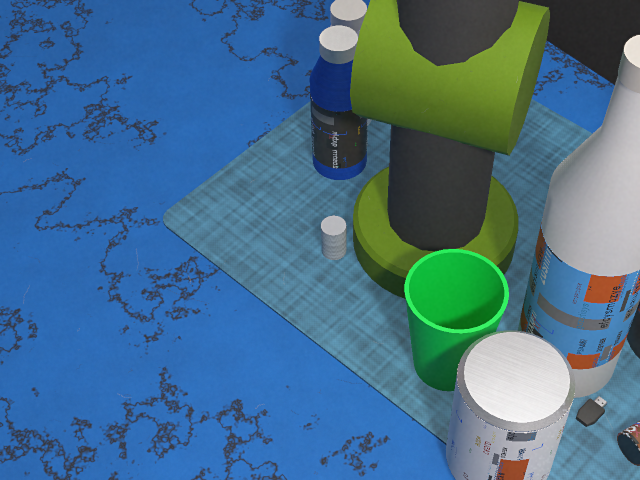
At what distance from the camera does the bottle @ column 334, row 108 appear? 861 millimeters
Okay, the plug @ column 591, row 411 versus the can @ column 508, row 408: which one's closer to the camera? The can
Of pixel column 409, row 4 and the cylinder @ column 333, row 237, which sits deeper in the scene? The cylinder @ column 333, row 237
